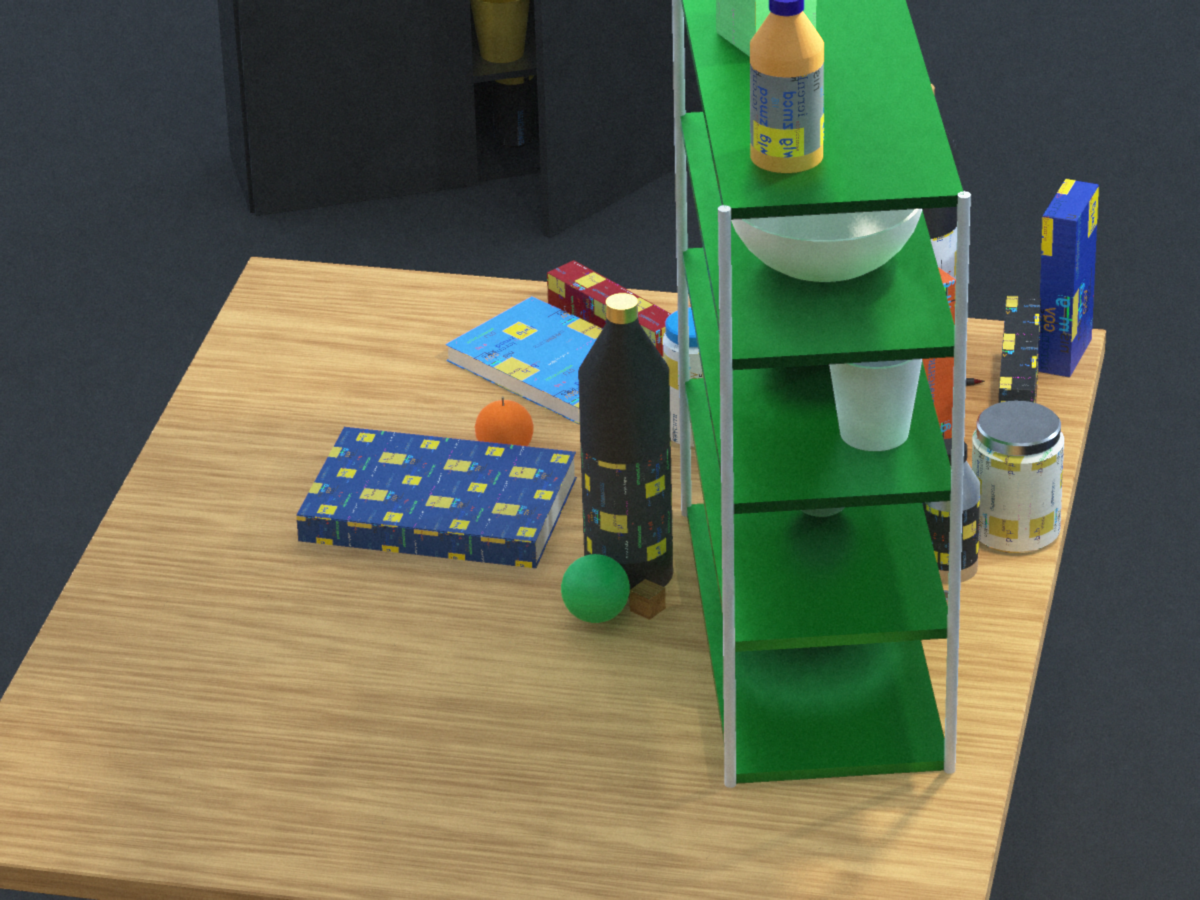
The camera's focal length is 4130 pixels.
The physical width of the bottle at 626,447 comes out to 0.09 metres.
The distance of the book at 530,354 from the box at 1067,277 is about 0.57 metres.
